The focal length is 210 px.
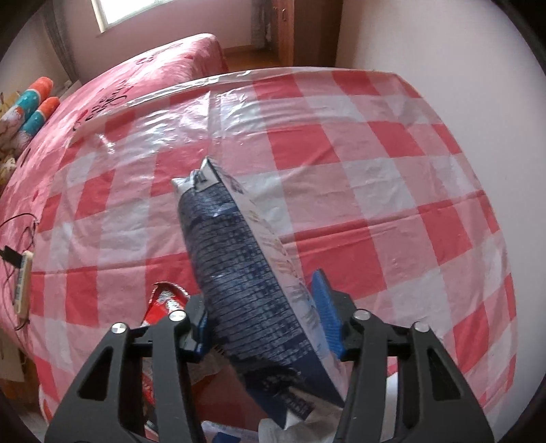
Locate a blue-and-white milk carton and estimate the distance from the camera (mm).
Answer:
(238, 272), 72 mm

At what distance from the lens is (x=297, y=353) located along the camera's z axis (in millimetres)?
61

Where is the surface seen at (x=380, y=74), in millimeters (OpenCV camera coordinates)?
(172, -231, 230)

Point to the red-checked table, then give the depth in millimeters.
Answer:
[375, 153], 175 millimeters

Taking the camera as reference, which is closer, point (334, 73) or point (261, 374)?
point (261, 374)

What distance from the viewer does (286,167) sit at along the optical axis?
16.8 centimetres

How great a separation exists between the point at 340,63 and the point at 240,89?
1.293 m

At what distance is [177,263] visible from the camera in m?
0.137

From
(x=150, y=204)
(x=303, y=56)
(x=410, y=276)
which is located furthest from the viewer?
(x=303, y=56)

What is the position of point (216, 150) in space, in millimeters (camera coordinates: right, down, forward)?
(-48, -66, 180)

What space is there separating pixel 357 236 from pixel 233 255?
0.333 feet

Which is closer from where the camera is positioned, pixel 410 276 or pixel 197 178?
pixel 197 178

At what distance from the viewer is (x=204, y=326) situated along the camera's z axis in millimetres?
69

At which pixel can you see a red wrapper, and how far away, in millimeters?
[163, 300], 113 millimeters

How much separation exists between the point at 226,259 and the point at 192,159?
0.135 meters

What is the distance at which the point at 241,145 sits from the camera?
18.1 cm

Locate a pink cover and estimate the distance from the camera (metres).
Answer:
[136, 85], 0.497 metres

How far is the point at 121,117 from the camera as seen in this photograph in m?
0.217

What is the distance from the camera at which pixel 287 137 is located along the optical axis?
0.184 meters

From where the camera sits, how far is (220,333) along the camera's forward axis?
66 mm

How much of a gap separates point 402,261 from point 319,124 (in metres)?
0.150

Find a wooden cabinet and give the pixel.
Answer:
[300,27]

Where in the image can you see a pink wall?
(494, 136)
